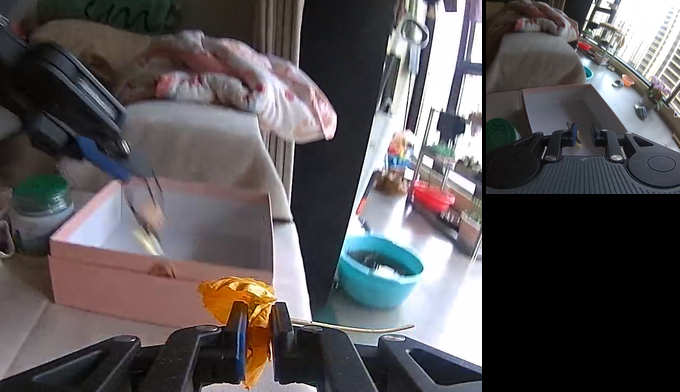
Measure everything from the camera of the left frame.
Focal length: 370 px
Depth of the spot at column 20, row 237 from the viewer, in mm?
I'd say 347 millimeters.
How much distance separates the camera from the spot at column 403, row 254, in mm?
It's about 1444 millimeters away.
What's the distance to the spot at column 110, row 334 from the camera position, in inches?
About 11.5 inches.
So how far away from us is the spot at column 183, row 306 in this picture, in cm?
30.7 centimeters.
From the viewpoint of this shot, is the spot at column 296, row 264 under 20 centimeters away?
No
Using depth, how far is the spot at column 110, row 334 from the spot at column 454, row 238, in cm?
Looks like 227.5 centimeters.
